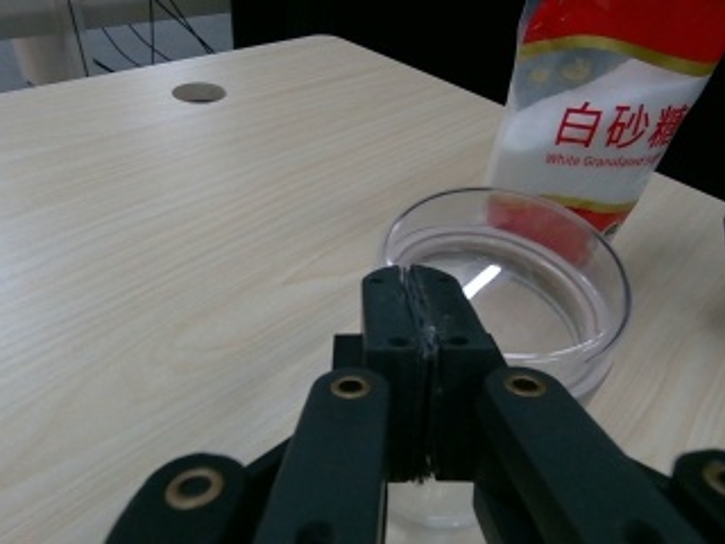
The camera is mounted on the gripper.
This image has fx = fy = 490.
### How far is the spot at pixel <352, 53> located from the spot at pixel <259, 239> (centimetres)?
approx. 39 cm

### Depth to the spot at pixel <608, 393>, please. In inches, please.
approx. 10 in

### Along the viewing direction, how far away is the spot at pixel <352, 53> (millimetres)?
approx. 613 mm

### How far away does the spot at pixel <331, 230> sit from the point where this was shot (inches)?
approx. 13 in

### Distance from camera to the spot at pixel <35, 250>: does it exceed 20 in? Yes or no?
no

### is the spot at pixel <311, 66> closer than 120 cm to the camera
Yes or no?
yes

